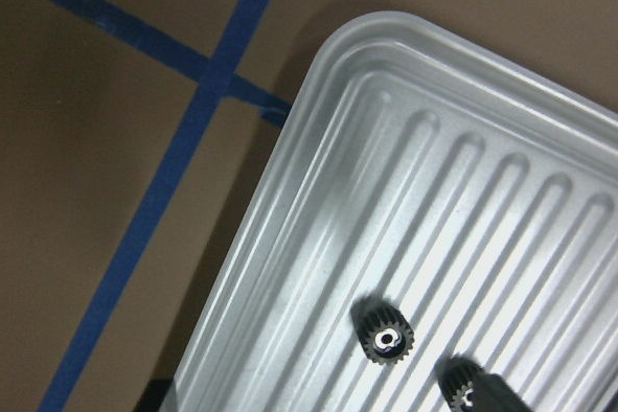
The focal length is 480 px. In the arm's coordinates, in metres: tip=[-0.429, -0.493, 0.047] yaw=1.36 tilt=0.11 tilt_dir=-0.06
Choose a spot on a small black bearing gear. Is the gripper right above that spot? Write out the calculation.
Small black bearing gear: at (384, 332)
Where the gripper would land: (312, 326)
Error right in the image ≈ 0.029 m
Error up in the image ≈ 0.000 m
Image right, in the arm's axes = (cos(yaw), sin(yaw)) = (cos(1.36), sin(1.36)) = (0.209, 0.978)
Image up, in the arm's axes = (-sin(yaw), cos(yaw)) = (-0.978, 0.209)
Move = error right × image right + error up × image up = 0.029 × (0.209, 0.978) + 0.000 × (-0.978, 0.209) = (0.006, 0.028) m
Target = tip + move = (-0.429, -0.493) + (0.006, 0.028) = (-0.423, -0.465) m
Length of the move = √(0.006² + 0.028²) = 0.029 m
Lined up (within 0.02 m)? 0.029 ≥ 0.02, so no
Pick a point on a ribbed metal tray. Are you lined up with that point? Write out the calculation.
Ribbed metal tray: at (440, 181)
Where the gripper would land: (312, 326)
Error right in the image ≈ 0.050 m
Error up in the image ≈ 0.063 m
Image right, in the arm's axes = (cos(yaw), sin(yaw)) = (cos(1.36), sin(1.36)) = (0.209, 0.978)
Image up, in the arm's axes = (-sin(yaw), cos(yaw)) = (-0.978, 0.209)
Move = error right × image right + error up × image up = 0.050 × (0.209, 0.978) + 0.063 × (-0.978, 0.209) = (-0.051, 0.062) m
Target = tip + move = (-0.429, -0.493) + (-0.051, 0.062) = (-0.480, -0.431) m
Length of the move = √((-0.051)² + 0.062²) = 0.080 m
Lined up (within 0.02 m)? 0.080 ≥ 0.02, so no
